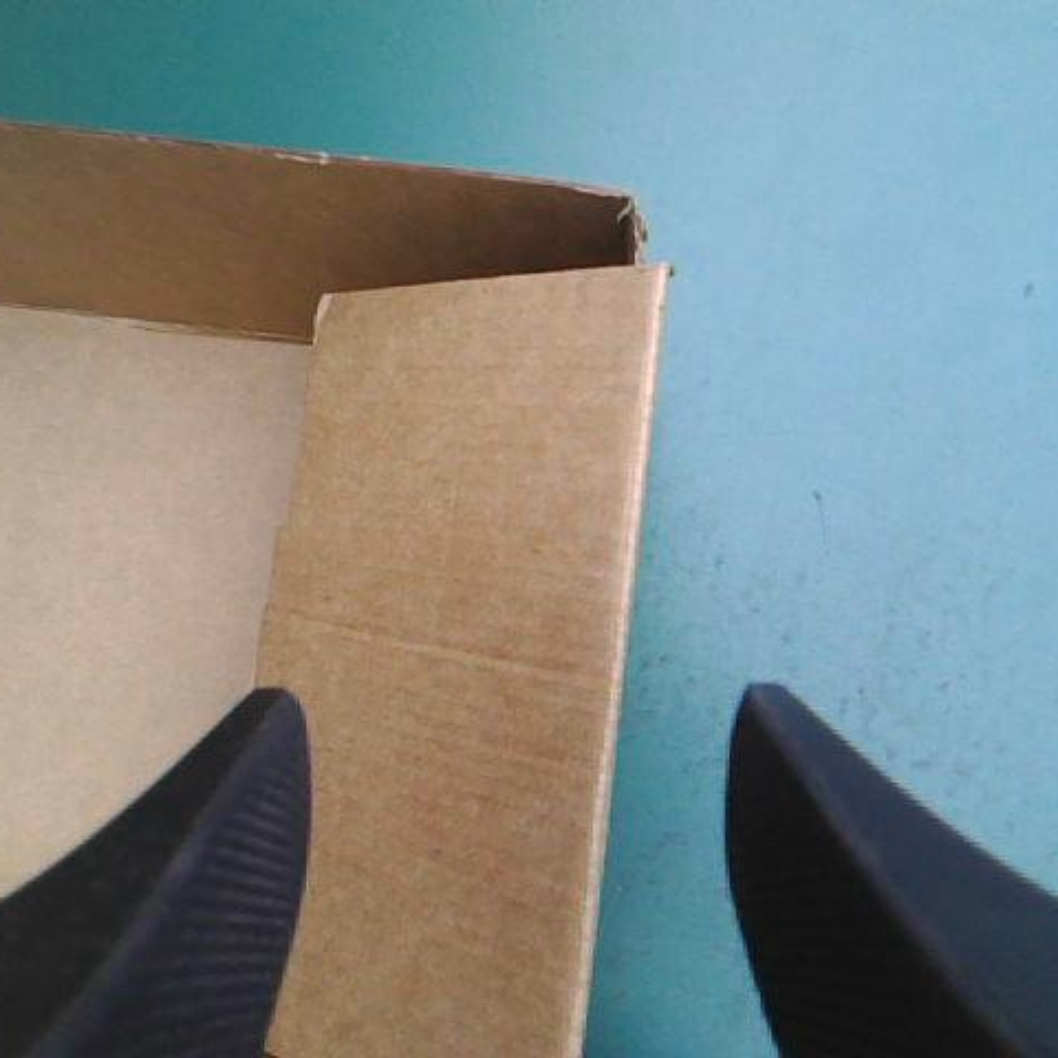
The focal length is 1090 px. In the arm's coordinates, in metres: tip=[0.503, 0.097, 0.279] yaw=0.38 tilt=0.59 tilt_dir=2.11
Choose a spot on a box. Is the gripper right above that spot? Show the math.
Box: pixel (173, 424)
Where the gripper would land: (567, 741)
Offset right in the picture ~ -0.127 m
Offset up in the picture ~ 0.096 m
Picture right, in the arm's axes = (cos(yaw), sin(yaw)) = (cos(0.38), sin(0.38)) = (0.929, 0.371)
Picture up, in the arm's axes = (-sin(yaw), cos(yaw)) = (-0.371, 0.929)
Move = offset right * picture right + offset up * picture up = -0.127 * (0.929, 0.371) + 0.096 * (-0.371, 0.929) = (-0.154, 0.042) m
Goal = tip + move = (0.503, 0.097) + (-0.154, 0.042) = (0.349, 0.139) m
Distance to move = sqrt((-0.154)**2 + 0.042**2) = 0.160 m
Lined up (within 0.02 m)? 0.160 >= 0.02, so no
